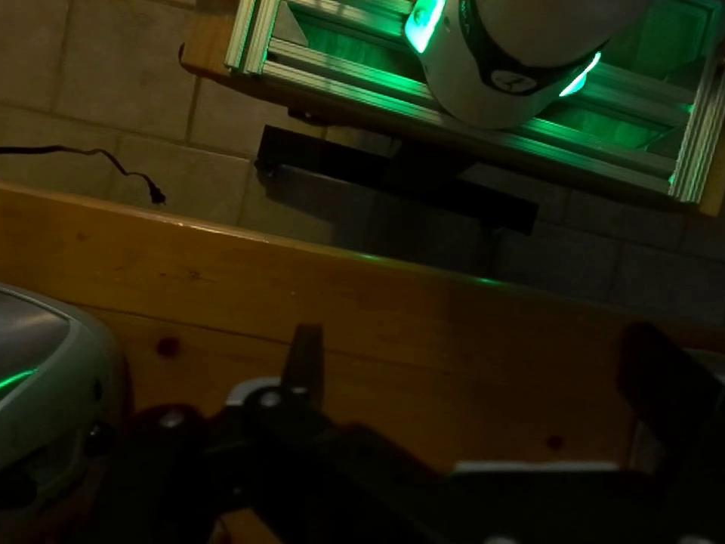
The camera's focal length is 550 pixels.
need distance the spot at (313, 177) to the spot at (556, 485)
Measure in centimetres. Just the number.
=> 133.8
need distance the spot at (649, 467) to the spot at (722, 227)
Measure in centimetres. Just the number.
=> 116.2
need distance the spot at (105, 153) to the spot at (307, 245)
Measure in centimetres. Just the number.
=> 114.2
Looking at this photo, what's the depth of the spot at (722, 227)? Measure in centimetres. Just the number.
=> 139.2
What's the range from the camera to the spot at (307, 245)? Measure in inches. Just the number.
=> 18.6
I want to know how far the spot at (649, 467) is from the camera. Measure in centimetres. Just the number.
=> 47.9
